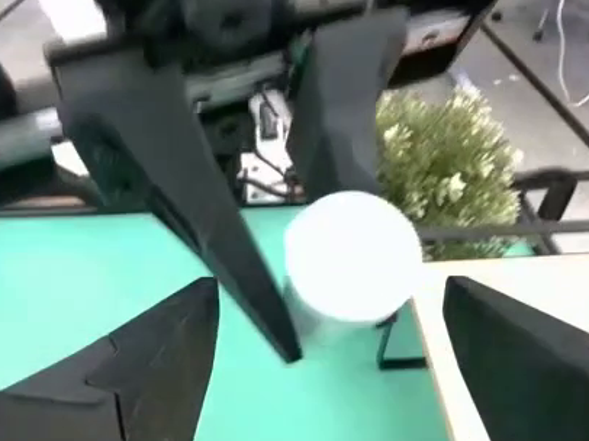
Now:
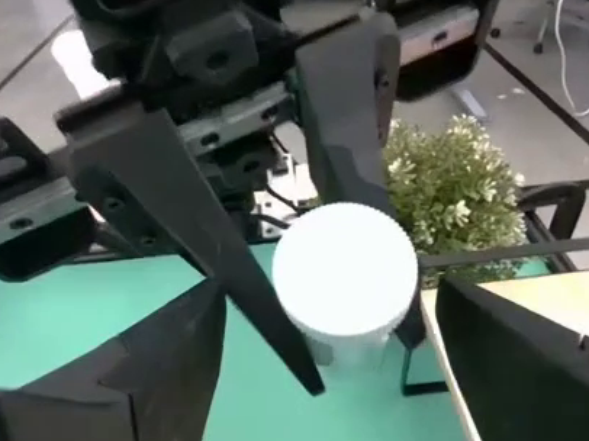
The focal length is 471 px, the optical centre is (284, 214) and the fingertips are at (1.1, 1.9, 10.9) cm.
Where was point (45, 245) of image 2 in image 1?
[8, 183]
